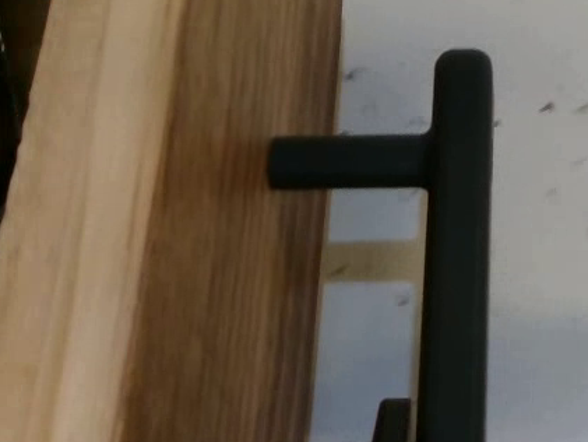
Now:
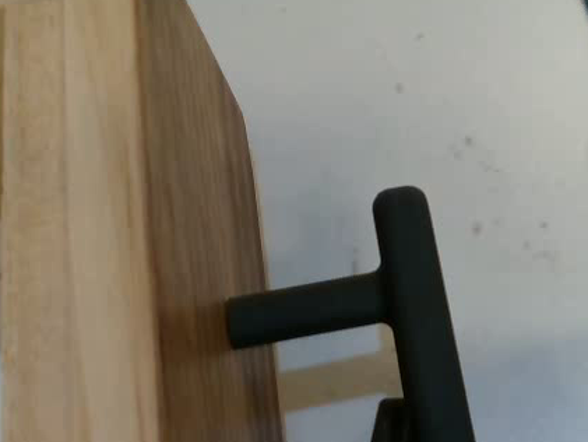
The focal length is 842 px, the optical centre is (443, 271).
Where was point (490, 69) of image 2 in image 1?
out of view
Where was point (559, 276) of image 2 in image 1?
out of view
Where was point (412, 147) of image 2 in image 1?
out of view
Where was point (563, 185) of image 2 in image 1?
out of view
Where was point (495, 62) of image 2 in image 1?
out of view
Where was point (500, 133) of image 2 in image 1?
out of view
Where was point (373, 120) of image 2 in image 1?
out of view
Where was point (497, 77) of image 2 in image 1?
out of view
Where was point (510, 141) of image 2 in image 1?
out of view
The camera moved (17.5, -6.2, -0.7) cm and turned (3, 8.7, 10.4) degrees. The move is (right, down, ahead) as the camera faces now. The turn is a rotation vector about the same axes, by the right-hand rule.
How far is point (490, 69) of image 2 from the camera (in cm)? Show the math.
Same point in image 1: out of view, so can't triangulate
Depth by eye ≈ 31.5 cm
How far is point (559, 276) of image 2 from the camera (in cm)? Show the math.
Same point in image 1: out of view, so can't triangulate
Depth by eye ≈ 28.1 cm
